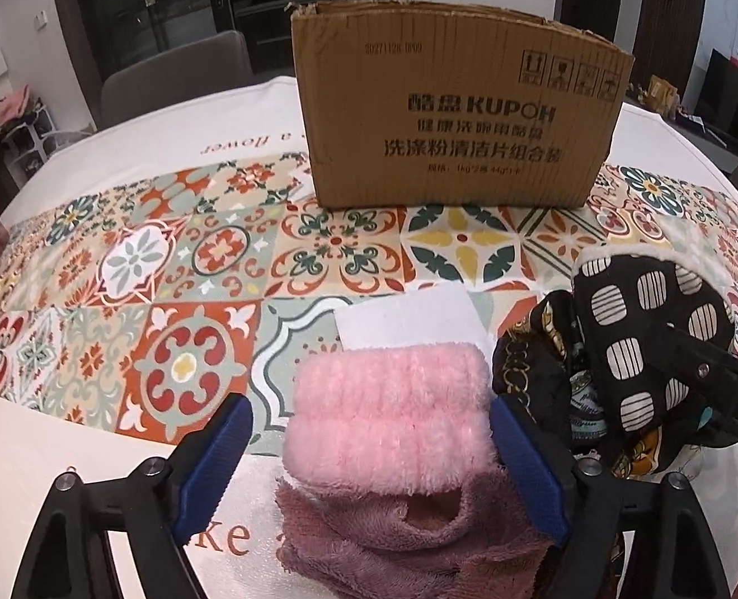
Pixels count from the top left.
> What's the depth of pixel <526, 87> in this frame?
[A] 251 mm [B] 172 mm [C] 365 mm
[B] 172 mm
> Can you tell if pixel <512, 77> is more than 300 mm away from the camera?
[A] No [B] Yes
[A] No
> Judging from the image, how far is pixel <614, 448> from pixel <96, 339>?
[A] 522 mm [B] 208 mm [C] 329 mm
[C] 329 mm
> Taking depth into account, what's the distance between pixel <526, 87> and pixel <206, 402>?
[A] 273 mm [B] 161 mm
[A] 273 mm
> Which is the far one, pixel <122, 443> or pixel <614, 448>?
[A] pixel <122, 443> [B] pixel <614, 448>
[A] pixel <122, 443>
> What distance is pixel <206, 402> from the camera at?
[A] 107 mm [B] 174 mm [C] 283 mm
[B] 174 mm
